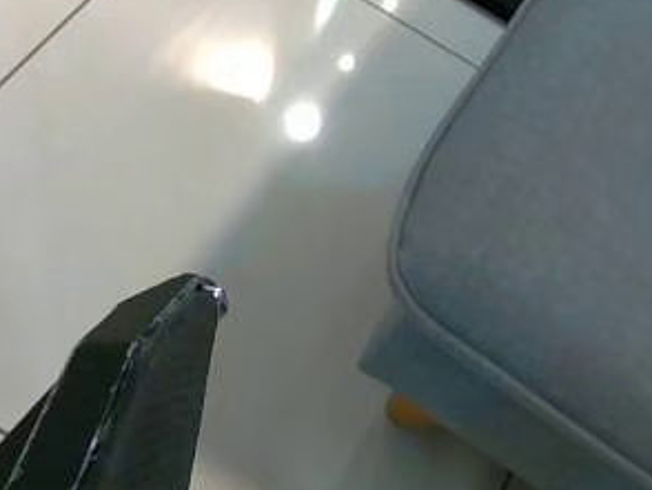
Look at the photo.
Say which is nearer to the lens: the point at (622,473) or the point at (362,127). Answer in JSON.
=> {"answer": "point at (622,473)"}
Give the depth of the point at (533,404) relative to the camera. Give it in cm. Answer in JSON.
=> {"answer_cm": 46}
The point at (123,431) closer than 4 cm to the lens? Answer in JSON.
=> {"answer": false}
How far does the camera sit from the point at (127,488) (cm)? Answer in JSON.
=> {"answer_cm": 8}
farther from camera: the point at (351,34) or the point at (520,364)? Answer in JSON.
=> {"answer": "point at (351,34)"}
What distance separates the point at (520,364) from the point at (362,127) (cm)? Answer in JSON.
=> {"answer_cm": 52}
